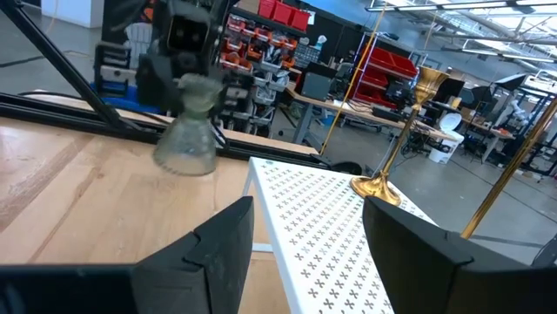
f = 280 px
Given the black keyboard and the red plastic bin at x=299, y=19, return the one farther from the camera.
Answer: the black keyboard
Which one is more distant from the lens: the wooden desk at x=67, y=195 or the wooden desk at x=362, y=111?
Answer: the wooden desk at x=362, y=111
